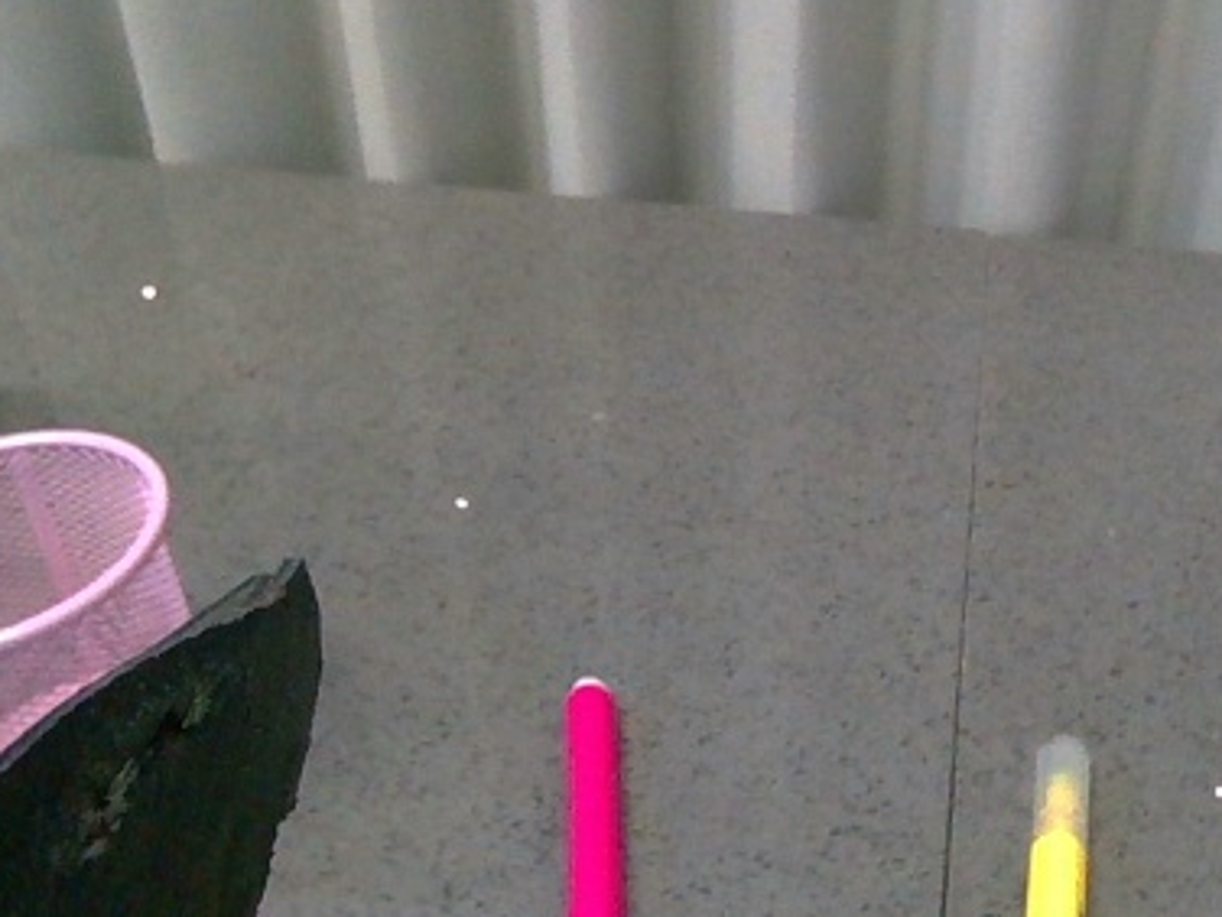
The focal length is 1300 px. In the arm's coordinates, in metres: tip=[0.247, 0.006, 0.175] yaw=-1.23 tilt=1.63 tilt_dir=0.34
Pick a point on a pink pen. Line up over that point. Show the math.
Pink pen: pixel (596, 912)
Going straight down, the gripper lands: below the picture
Error right in the picture: about -0.051 m
Error up in the picture: about 0.150 m
Picture right, in the arm's axes = (cos(yaw), sin(yaw)) = (cos(-1.23), sin(-1.23)) = (0.334, -0.942)
Picture up, in the arm's axes = (-sin(yaw), cos(yaw)) = (0.942, 0.334)
Move = error right * picture right + error up * picture up = -0.051 * (0.334, -0.942) + 0.150 * (0.942, 0.334) = (0.124, 0.098) m
Goal = tip + move = (0.247, 0.006) + (0.124, 0.098) = (0.371, 0.104) m
Length of the move = sqrt(0.124^2 + 0.098^2) = 0.158 m
Lined up already (within 0.02 m)? 0.158 >= 0.02, so no
